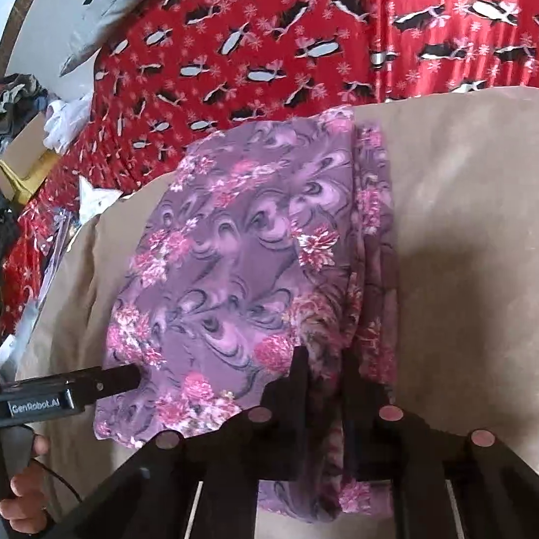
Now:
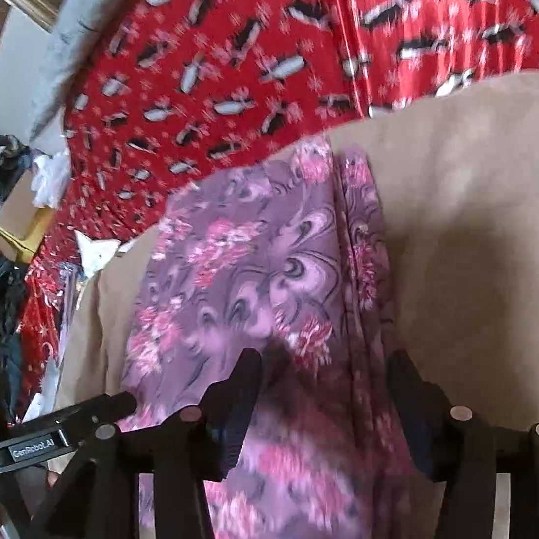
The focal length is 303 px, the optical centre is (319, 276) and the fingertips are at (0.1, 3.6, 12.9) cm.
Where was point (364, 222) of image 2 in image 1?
[374, 174]
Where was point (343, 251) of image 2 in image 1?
[354, 188]
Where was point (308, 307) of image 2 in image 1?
[321, 216]
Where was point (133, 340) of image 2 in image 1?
[138, 258]
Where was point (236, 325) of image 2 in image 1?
[254, 231]
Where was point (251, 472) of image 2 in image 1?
[244, 364]
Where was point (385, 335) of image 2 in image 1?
[383, 255]
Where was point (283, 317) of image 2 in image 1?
[298, 222]
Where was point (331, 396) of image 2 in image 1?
[330, 283]
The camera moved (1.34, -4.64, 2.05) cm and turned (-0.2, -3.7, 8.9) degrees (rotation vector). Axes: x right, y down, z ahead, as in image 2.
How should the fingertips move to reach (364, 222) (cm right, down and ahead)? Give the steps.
Match in image 1: (374, 174)
Lens distortion: too large to triangulate
Estimated depth ≈ 17.6 cm
Right of the camera = (x − centre x) × depth ÷ focal length = (364 − 319) × 17.6 ÷ 303 = 2.6 cm
Down from the camera = (y − centre y) × depth ÷ focal length = (222 − 276) × 17.6 ÷ 303 = -3.1 cm
Offset = (right, down, depth) − fingertips = (2.6, -3.1, 17.6) − (0.1, 3.6, 12.9) = (2.5, -6.7, 4.7) cm
Between the fingers? no
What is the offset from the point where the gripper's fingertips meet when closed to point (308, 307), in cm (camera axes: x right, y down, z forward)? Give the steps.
Match in image 1: (321, 216)
Lens distortion: small
Without the rotation = (321, 216) rotated by (0.2, 3.7, -8.9) degrees = (331, 214)
Shift in y = 214 − 307 = -93 px
Pixels from centre = 214 − 276 = -62 px
Depth = (focal length × move down − pixels from centre × move ahead) ÷ shift = (303 × (-4.64) − (-62) × 2.05) ÷ (-93) = (-1405.92 − (-127.1)) ÷ (-93) = -1278.82 ÷ (-93) = 13.8 cm
Right of the camera = (x − centre x) × depth ÷ focal length = (308 − 319) × 13.8 ÷ 303 = -0.5 cm
Down from the camera = (y − centre y) × depth ÷ focal length = (307 − 276) × 13.8 ÷ 303 = 1.4 cm
Offset = (right, down, depth) − fingertips = (-0.5, 1.4, 13.8) − (0.1, 3.6, 12.9) = (-0.6, -2.2, 0.9) cm
Between the fingers? no
